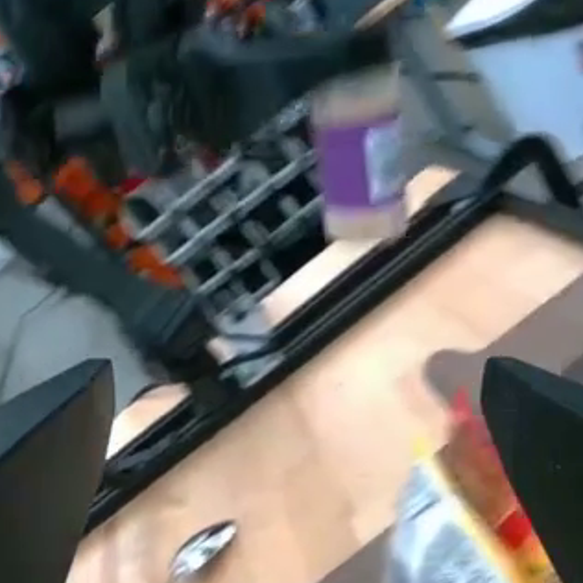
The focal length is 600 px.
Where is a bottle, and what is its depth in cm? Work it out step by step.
Location: (356, 100)
Edges: (353, 73), (365, 239)
Apparent span = √((365 − 353)² + (239 − 73)²) = 166 px
Actual span ≈ 8.8 cm
Distance from the camera = focal length × actual span / apparent span = 600 × 8.8 / 166 = 31.8 cm
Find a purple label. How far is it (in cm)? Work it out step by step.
Location: (356, 146)
Edges: (355, 124), (366, 208)
Apparent span = √((366 − 355)² + (208 − 124)²) = 85 px
Actual span ≈ 4.4 cm
Distance from the camera = focal length × actual span / apparent span = 600 × 4.4 / 85 = 31.1 cm
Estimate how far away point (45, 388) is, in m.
0.090
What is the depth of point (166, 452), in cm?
66.2
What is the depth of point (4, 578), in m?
0.069
